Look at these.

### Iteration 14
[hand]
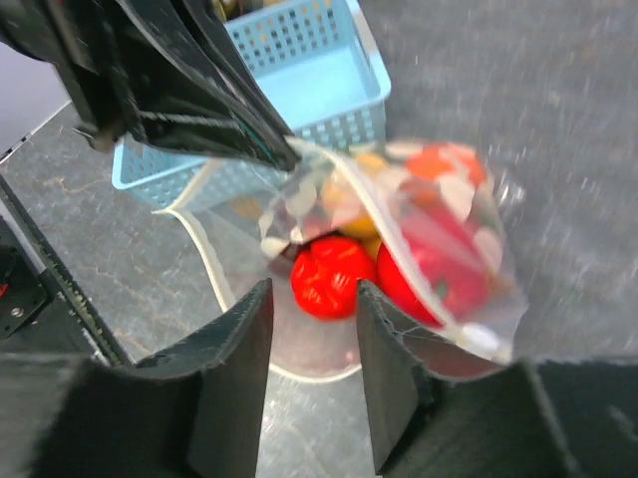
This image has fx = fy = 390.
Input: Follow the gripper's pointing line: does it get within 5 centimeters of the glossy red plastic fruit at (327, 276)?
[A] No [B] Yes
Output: A
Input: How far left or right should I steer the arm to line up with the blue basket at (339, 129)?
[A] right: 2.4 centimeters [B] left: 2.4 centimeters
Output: A

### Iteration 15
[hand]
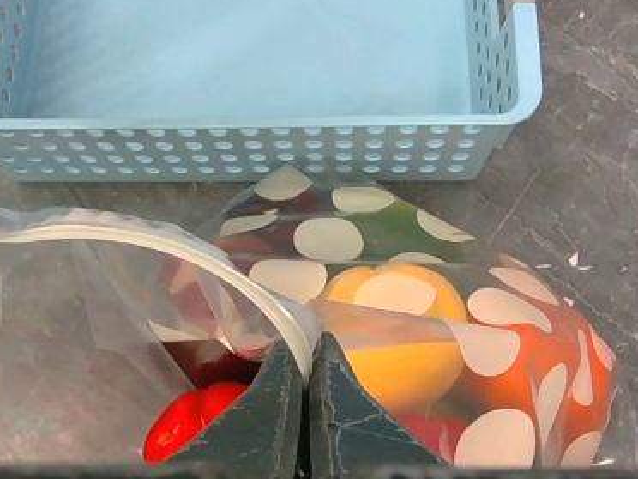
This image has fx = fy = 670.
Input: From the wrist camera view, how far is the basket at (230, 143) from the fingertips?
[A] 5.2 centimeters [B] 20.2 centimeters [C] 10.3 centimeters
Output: B

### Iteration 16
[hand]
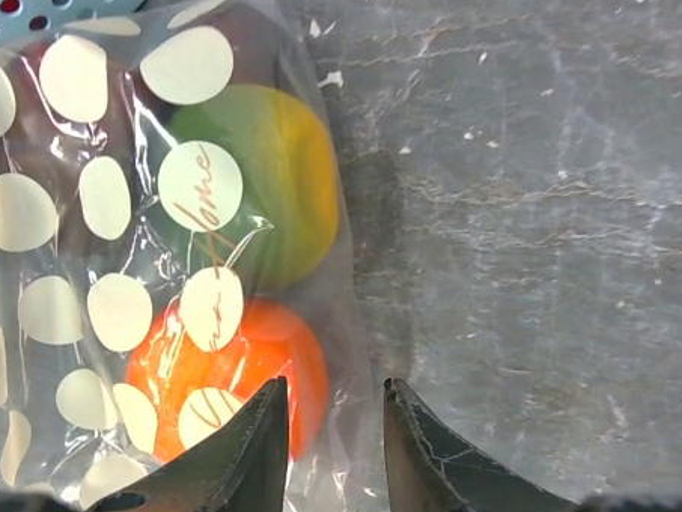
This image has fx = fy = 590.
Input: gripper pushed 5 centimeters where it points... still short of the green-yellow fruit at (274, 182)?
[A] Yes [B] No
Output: A

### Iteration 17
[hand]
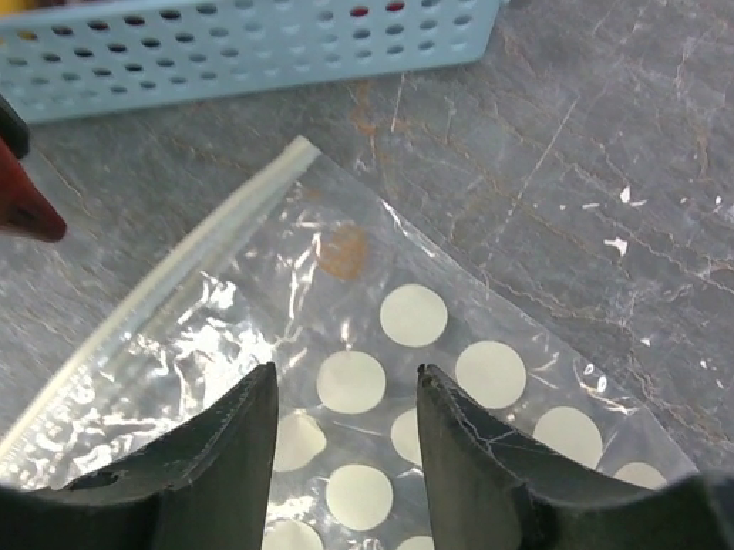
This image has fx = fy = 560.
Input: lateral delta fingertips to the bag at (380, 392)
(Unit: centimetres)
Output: right: 1.4 centimeters
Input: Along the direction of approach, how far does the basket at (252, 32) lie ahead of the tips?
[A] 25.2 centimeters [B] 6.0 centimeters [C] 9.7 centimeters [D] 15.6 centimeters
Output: D
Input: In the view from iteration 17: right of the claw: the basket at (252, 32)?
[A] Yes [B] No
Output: B
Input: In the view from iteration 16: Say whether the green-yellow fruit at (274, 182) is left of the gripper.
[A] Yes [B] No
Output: A
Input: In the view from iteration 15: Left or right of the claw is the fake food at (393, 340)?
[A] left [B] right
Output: B
